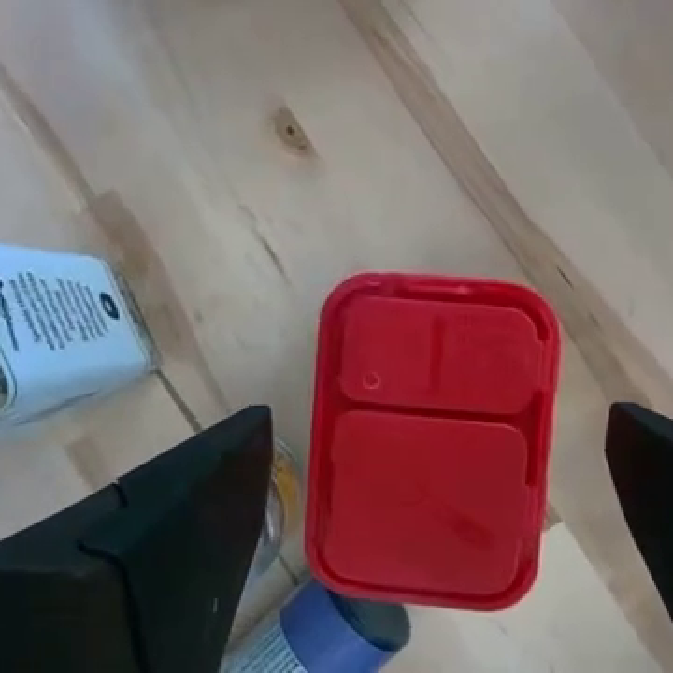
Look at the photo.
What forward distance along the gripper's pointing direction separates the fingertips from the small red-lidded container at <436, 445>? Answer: Around 0.008 metres to go.
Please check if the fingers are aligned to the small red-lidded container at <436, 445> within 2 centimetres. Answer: yes
